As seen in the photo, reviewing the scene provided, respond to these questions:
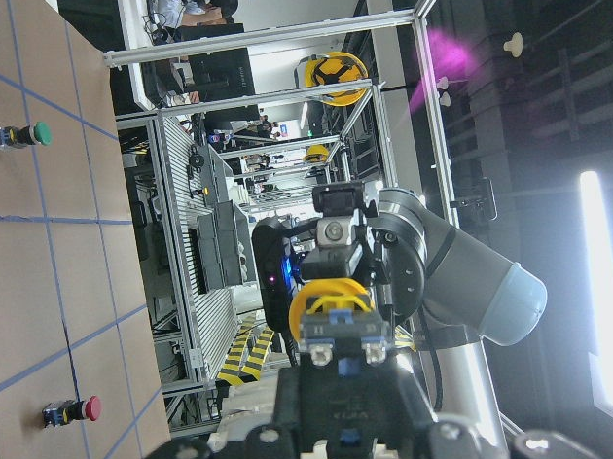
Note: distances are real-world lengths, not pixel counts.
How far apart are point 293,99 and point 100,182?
0.881m

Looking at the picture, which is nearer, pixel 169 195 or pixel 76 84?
pixel 76 84

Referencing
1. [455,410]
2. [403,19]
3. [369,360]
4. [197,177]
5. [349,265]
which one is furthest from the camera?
[197,177]

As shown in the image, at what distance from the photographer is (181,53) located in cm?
123.9

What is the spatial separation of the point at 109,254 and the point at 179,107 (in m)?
0.912

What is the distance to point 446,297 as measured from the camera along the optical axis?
41.3 cm

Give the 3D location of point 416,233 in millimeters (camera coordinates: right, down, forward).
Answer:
(78, 3, 320)

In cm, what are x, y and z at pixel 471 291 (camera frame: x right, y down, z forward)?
(14.8, 5.5, 40.3)

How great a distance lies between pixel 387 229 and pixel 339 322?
0.161 metres

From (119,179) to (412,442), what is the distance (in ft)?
4.143

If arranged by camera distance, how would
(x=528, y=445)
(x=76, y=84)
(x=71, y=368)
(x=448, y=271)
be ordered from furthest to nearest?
(x=76, y=84) → (x=71, y=368) → (x=448, y=271) → (x=528, y=445)

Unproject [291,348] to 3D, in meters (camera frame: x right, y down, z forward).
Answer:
(-0.012, 0.094, 0.356)

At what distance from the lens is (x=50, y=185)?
2.793 feet

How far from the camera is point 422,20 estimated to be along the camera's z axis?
1290 mm

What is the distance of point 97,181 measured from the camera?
3.557 ft

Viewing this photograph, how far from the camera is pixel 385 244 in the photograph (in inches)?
11.54

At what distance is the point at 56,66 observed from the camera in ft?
3.162

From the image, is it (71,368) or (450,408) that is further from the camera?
(71,368)

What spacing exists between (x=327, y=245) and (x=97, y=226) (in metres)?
0.973

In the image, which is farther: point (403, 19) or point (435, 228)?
point (403, 19)

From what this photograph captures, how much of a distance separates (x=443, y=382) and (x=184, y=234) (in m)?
1.581

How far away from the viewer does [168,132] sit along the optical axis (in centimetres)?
191.2

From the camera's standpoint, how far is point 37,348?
28.57 inches
